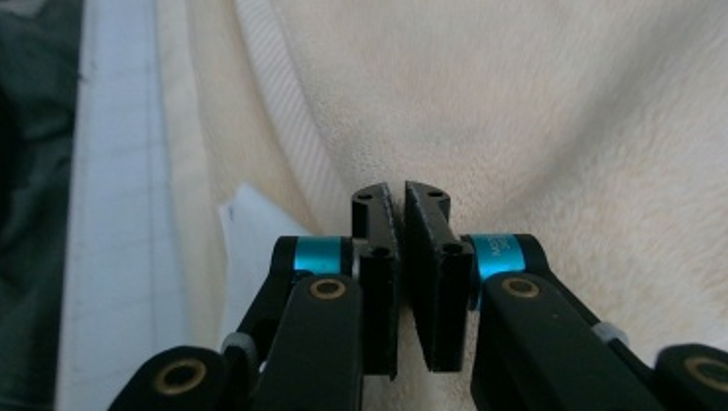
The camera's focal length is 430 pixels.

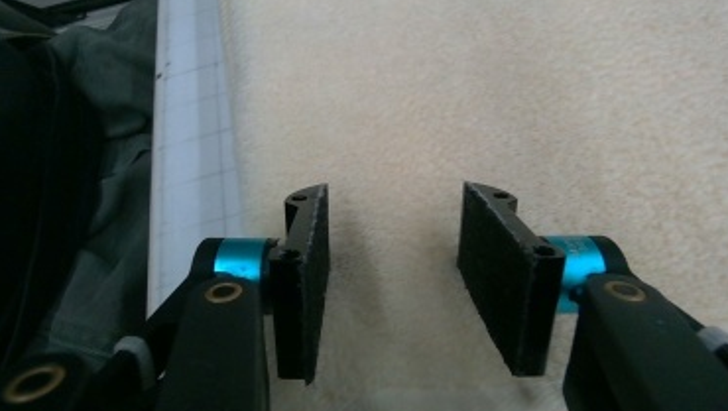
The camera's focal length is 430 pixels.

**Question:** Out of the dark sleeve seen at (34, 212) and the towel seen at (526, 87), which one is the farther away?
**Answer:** dark sleeve

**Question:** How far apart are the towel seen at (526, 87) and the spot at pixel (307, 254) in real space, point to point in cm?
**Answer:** 11.7

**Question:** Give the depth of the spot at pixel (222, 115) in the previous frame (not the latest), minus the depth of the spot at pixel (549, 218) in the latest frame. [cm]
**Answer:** 2.9

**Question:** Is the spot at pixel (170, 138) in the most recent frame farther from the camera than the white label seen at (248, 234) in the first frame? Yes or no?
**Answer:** yes

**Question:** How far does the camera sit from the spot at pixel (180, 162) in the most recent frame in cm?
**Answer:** 16.0

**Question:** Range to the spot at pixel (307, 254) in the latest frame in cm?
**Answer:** 7.5

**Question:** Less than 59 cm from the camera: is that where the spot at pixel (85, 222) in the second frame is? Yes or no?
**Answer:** yes

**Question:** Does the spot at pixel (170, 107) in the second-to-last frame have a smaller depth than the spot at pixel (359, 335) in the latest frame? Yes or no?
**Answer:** no

